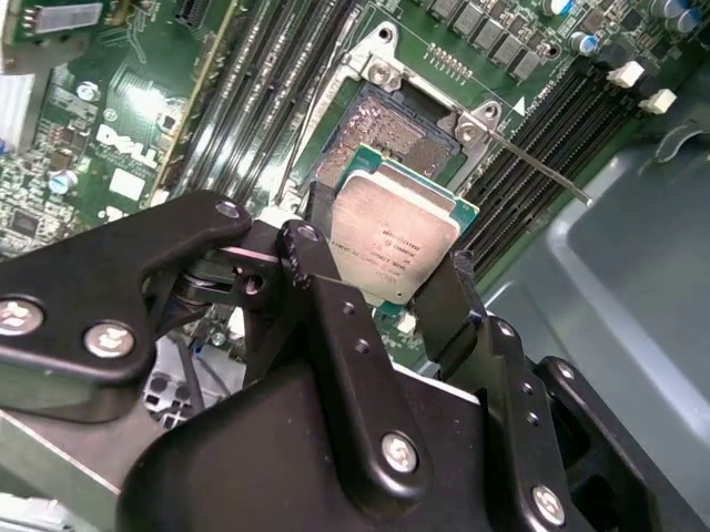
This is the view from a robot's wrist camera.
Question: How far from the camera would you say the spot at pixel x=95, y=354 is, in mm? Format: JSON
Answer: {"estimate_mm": 58}

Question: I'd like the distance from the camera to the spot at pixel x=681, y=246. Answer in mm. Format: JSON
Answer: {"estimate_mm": 161}

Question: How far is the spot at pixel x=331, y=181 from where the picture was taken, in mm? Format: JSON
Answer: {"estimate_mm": 201}

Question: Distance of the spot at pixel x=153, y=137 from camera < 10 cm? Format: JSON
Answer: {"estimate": false}

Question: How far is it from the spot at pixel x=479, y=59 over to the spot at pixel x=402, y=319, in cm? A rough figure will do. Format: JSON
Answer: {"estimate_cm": 13}

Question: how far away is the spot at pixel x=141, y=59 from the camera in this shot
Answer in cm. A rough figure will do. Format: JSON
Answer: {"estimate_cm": 17}

